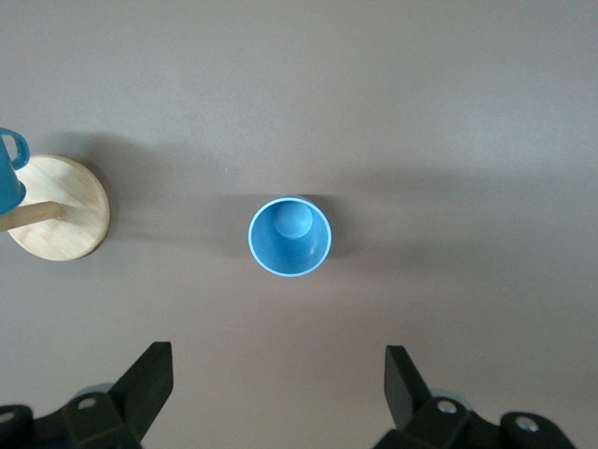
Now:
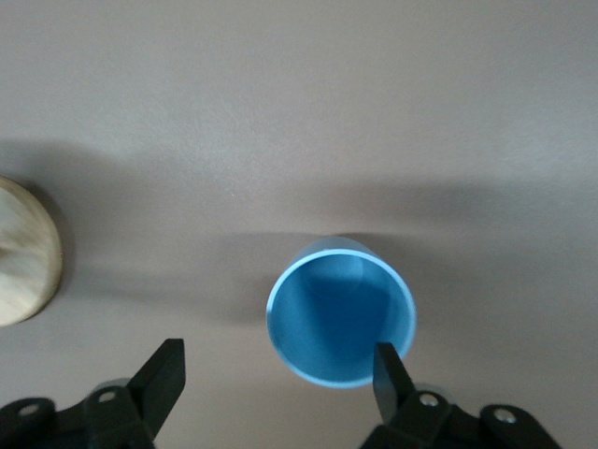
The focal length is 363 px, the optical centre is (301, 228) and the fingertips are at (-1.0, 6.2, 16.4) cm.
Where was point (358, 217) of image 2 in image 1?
[312, 185]
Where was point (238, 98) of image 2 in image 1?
[229, 105]
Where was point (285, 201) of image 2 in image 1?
[261, 174]
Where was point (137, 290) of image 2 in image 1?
[162, 234]
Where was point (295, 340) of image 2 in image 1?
[266, 253]
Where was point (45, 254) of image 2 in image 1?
[99, 210]
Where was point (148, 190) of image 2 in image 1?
[168, 166]
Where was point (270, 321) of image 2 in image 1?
[251, 242]
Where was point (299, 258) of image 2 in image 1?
[266, 203]
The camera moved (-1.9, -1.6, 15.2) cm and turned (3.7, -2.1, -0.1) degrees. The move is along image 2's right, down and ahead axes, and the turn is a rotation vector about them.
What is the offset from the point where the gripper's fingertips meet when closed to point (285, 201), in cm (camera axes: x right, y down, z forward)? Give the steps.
Match in image 1: (261, 174)
Lens distortion: small
Without the rotation = (261, 174) rotated by (-3.7, 2.1, 0.1) degrees = (275, 198)
Parallax in x = 275 - 285 = -10 px
Pixels from centre = 275 - 301 = -26 px
Depth = (focal length · move right - pixels from centre · move ahead) / parallax = (363 · (-1.9) - (-26) · 15.2) / (-10) = (-689.7 - (-395.2)) / (-10) = -294.5 / (-10) = 29.4 cm
Right of the camera = (x - centre x) · depth / focal length = (285 - 301) · 29.4 / 363 = -1.3 cm
Down from the camera = (y - centre y) · depth / focal length = (201 - 228) · 29.4 / 363 = -2.2 cm
From the fingertips = (right, down, depth) - fingertips = (-1.3, -2.2, 29.4) - (-1.0, 6.2, 16.4) = (-0.3, -8.4, 13.0) cm
Would closing now pinch that exact spot? no
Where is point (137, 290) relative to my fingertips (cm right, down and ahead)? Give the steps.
Match in image 1: (162, 234)
Lens distortion: small
Without the rotation = (162, 234) rotated by (-3.7, 2.1, 0.1) degrees = (177, 257)
Parallax in x = 177 - 137 = 40 px
Pixels from centre = 177 - 301 = -124 px
Depth = (focal length · move right - pixels from centre · move ahead) / parallax = (363 · (-1.9) - (-124) · 15.2) / 40 = (-689.7 - (-1884.8)) / 40 = 1195.1 / 40 = 29.9 cm
Right of the camera = (x - centre x) · depth / focal length = (137 - 301) · 29.9 / 363 = -13.5 cm
Down from the camera = (y - centre y) · depth / focal length = (290 - 228) · 29.9 / 363 = 5.1 cm
From the fingertips = (right, down, depth) - fingertips = (-13.5, 5.1, 29.9) - (-1.0, 6.2, 16.4) = (-12.5, -1.1, 13.5) cm
Would closing now pinch that exact spot? no
